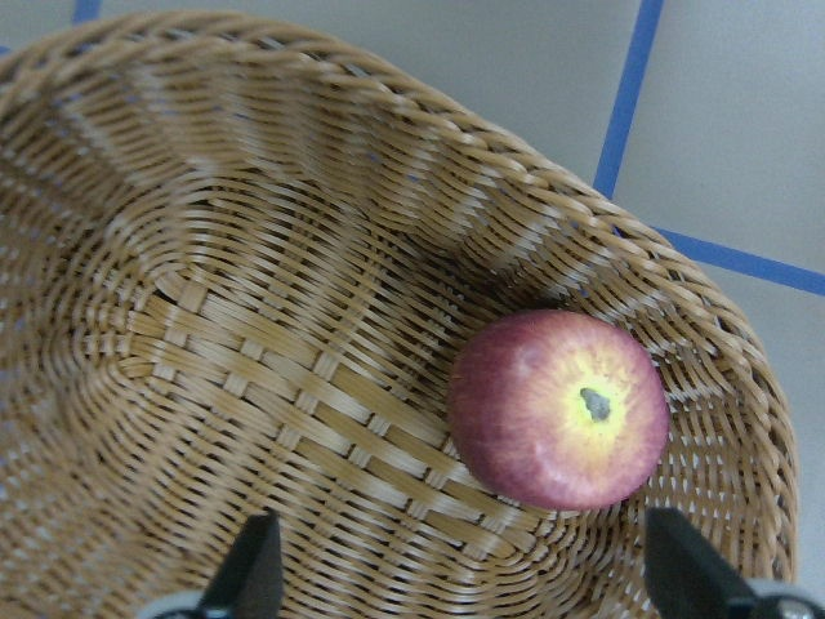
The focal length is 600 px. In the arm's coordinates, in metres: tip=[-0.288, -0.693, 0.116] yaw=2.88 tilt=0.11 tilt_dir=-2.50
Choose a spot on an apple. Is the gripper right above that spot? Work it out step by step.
Apple: pixel (560, 415)
Spot straight below the gripper: (427, 443)
Gap right in the image ≈ 0.039 m
Gap up in the image ≈ 0.023 m
Image right, in the arm's axes = (cos(yaw), sin(yaw)) = (cos(2.88), sin(2.88)) = (-0.966, 0.259)
Image up, in the arm's axes = (-sin(yaw), cos(yaw)) = (-0.259, -0.966)
Move = gap right · image right + gap up · image up = 0.039 · (-0.966, 0.259) + 0.023 · (-0.259, -0.966) = (-0.044, -0.012) m
Goal = tip + move = (-0.288, -0.693) + (-0.044, -0.012) = (-0.332, -0.705) m
Distance to move = √((-0.044)² + (-0.012)²) = 0.046 m
Lined up (within 0.02 m)? 0.046 ≥ 0.02, so no
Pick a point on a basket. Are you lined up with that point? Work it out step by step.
Basket: pixel (262, 232)
Spot straight below the gripper: (427, 443)
Gap right in the image ≈ -0.069 m
Gap up in the image ≈ 0.092 m
Image right, in the arm's axes = (cos(yaw), sin(yaw)) = (cos(2.88), sin(2.88)) = (-0.966, 0.259)
Image up, in the arm's axes = (-sin(yaw), cos(yaw)) = (-0.259, -0.966)
Move = gap right · image right + gap up · image up = -0.069 · (-0.966, 0.259) + 0.092 · (-0.259, -0.966) = (0.043, -0.107) m
Goal = tip + move = (-0.288, -0.693) + (0.043, -0.107) = (-0.245, -0.800) m
Distance to move = √(0.043² + (-0.107)²) = 0.115 m
Lined up (within 0.02 m)? 0.115 ≥ 0.02, so no
